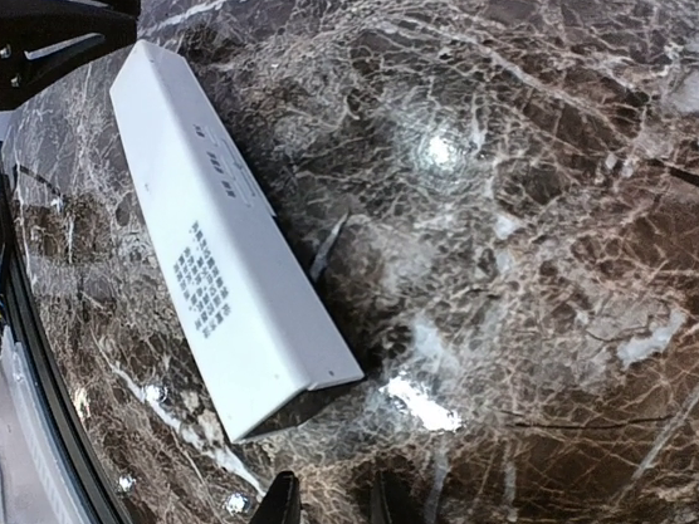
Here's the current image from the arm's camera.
Question: depth of pixel (211, 89)
1: 27 centimeters
2: 15 centimeters
3: 8 centimeters
Answer: 2: 15 centimeters

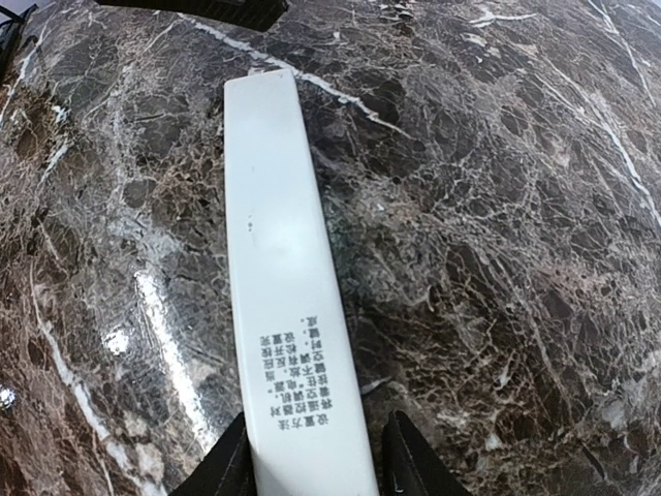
Question: depth of pixel (353, 390)
1: 8 centimeters
2: 2 centimeters
3: 4 centimeters
4: 5 centimeters
Answer: 1: 8 centimeters

